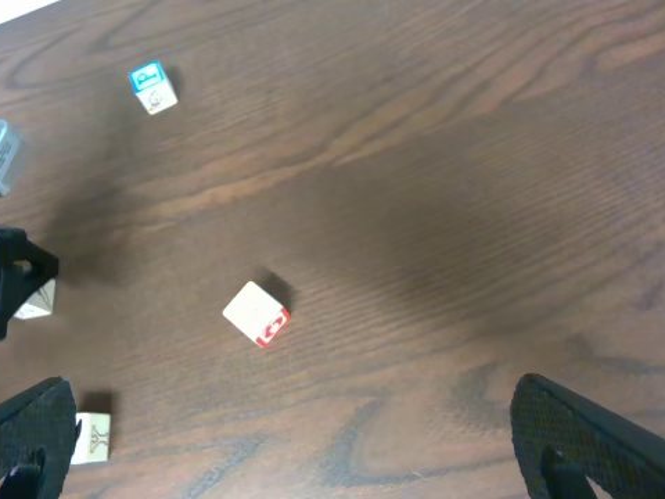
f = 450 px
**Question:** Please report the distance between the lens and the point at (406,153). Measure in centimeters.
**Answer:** 36.6 cm

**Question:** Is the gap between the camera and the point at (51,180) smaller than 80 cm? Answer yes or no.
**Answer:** yes

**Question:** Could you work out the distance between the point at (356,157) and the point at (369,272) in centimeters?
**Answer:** 9.9 cm

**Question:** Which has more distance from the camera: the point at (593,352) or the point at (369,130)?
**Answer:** the point at (369,130)

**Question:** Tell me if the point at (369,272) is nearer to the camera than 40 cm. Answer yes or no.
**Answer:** yes

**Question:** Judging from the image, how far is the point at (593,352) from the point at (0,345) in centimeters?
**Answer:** 43.1 cm

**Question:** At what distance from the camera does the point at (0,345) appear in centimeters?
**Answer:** 33.5 cm

